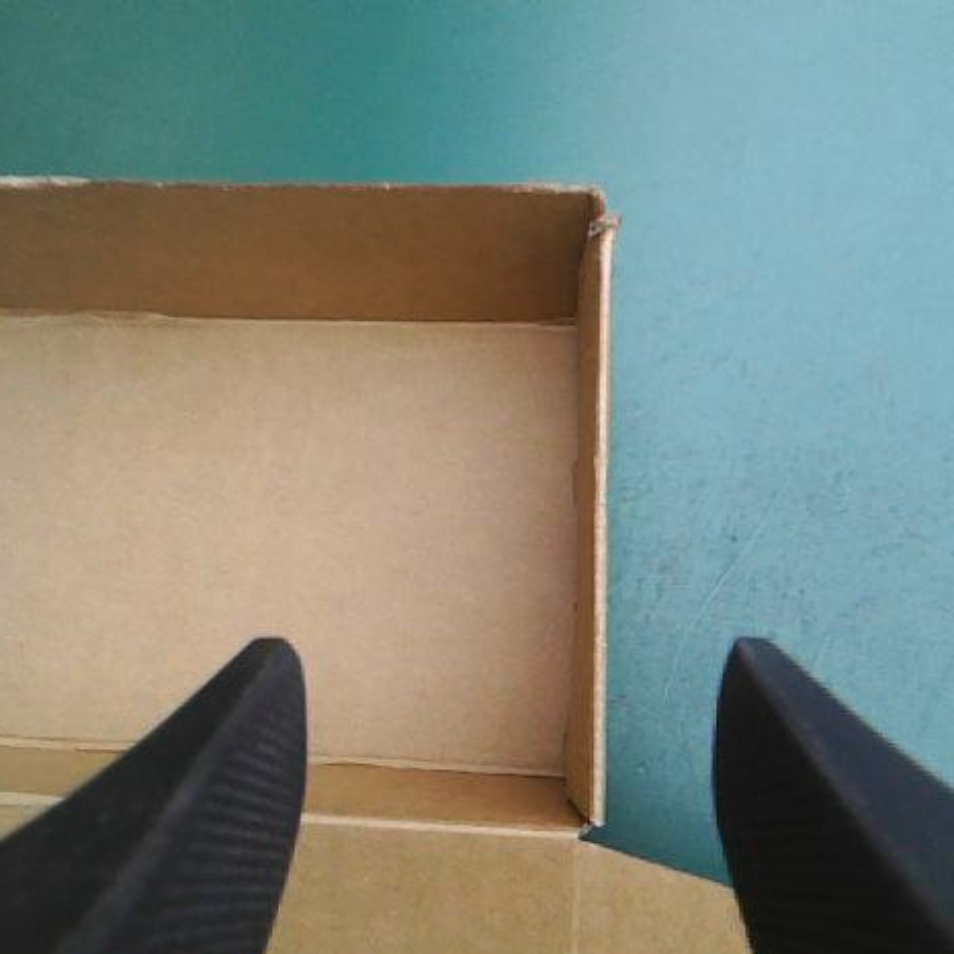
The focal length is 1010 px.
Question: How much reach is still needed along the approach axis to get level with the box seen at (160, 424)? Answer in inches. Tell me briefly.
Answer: Around 11.3 inches to go.

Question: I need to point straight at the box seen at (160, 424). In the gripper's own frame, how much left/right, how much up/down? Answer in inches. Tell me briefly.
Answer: Move the gripper 5.4 inches left and 2.6 inches down.

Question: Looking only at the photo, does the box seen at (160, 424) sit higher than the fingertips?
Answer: Yes.

